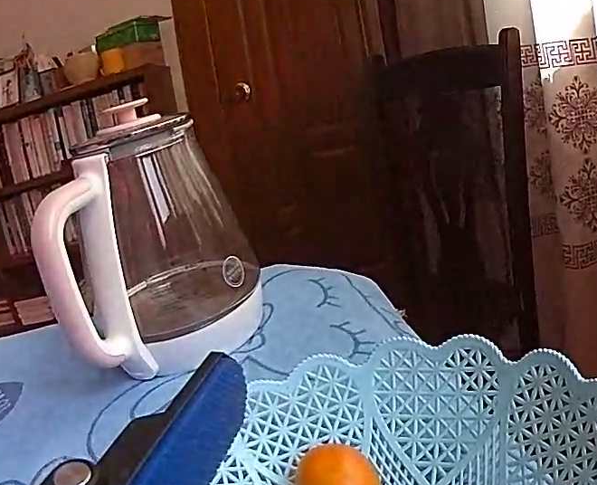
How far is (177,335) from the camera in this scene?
420mm

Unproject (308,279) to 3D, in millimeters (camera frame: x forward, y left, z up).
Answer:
(532, -9, -35)

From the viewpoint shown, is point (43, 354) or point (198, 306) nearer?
point (198, 306)

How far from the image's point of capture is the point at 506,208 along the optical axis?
108.2 centimetres

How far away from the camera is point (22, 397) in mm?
436

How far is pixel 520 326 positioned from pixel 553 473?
1.016 m

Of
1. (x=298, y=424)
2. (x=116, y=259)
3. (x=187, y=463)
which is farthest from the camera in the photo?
(x=116, y=259)

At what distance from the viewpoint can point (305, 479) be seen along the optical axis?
0.771ft

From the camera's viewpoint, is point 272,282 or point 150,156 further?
point 272,282

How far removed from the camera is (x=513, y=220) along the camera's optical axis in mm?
1073

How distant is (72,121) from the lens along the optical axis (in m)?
1.852

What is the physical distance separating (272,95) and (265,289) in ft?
5.074

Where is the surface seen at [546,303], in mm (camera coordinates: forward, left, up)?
(1148, -546, -143)

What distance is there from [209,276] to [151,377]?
0.094 meters

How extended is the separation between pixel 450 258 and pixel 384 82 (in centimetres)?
44.6

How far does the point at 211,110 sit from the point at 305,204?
492 millimetres

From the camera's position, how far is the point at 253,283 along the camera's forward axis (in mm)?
459

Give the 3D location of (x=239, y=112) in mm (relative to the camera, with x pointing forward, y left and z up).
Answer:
(1985, 227, 460)

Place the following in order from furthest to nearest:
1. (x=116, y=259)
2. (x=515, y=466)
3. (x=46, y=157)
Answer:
(x=46, y=157) > (x=116, y=259) > (x=515, y=466)

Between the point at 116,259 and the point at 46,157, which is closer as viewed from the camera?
the point at 116,259

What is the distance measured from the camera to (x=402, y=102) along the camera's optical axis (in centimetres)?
126.7

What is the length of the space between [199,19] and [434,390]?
1.900 m

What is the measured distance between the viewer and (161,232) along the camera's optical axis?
0.424m
